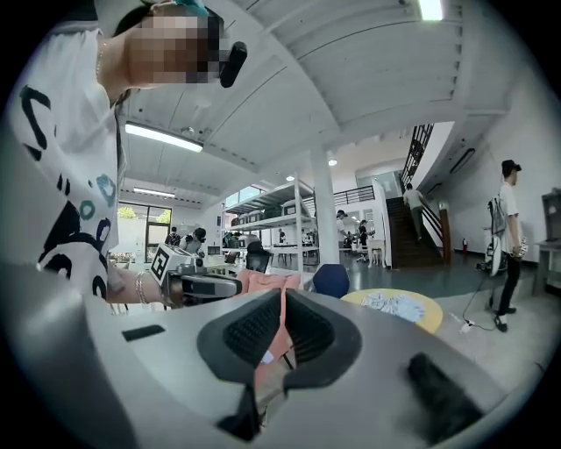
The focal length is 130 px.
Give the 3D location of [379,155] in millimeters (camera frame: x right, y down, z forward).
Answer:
(5176, -3748, 5872)

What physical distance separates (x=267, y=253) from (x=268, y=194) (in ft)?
2.823

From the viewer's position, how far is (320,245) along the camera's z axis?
1829mm

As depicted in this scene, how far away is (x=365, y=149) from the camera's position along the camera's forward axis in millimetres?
6245

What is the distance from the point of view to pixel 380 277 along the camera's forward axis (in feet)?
7.351

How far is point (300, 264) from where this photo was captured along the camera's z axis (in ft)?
4.903

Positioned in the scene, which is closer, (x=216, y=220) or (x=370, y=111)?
(x=370, y=111)

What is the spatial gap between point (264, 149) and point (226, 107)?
1106mm

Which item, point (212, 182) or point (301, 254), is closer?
point (301, 254)

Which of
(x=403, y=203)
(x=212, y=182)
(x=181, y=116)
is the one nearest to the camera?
(x=181, y=116)

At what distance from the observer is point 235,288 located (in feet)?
0.680

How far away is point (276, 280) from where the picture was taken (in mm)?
1032

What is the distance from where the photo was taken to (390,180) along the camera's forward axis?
6.227 m

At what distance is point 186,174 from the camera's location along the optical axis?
2909mm

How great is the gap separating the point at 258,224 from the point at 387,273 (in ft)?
9.623

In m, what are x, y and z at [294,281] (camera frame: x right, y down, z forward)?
(0.080, 0.423, 0.931)

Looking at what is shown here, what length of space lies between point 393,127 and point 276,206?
2151 millimetres

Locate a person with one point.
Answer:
[507, 236]
